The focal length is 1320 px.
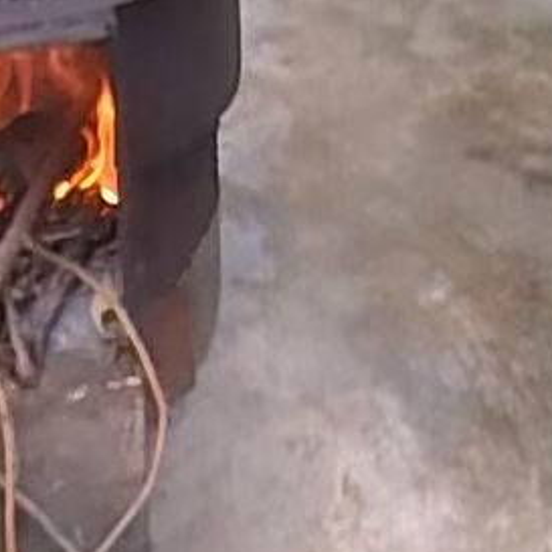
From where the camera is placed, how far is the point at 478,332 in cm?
110.4

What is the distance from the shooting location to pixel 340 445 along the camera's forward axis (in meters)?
1.01

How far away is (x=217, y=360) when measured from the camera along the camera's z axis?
110.6 cm

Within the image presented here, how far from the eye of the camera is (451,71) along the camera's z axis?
4.621 feet

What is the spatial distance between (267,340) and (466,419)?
190 mm

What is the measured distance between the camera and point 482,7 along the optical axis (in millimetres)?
1530

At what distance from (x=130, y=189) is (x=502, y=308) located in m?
0.38

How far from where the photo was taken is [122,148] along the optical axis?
88.1 cm

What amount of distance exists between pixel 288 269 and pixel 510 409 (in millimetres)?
253

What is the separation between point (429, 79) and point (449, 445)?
51.6 centimetres

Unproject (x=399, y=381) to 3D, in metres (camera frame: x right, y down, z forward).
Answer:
(0.100, 0.085, 1.062)

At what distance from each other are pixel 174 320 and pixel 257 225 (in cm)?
26.1

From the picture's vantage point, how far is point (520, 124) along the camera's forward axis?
133.6 centimetres

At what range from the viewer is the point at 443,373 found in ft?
3.50

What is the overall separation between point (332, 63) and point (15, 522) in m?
0.88

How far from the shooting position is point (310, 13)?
1.55 meters

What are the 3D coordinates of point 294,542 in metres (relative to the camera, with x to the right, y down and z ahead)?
(0.014, 0.191, 0.957)

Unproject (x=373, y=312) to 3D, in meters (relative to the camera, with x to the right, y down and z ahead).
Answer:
(0.084, 0.031, 1.135)
